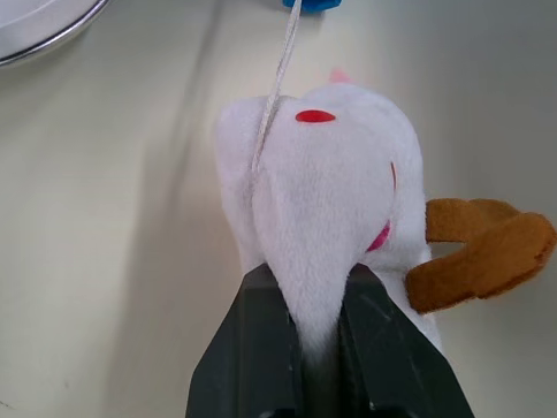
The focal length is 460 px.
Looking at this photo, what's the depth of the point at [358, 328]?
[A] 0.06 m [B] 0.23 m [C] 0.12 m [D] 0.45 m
A
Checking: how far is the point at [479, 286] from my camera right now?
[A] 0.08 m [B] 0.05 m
A
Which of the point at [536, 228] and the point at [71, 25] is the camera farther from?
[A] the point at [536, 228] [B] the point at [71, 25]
B
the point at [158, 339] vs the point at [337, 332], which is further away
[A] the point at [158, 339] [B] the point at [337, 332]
A
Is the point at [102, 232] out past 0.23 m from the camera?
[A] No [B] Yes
A
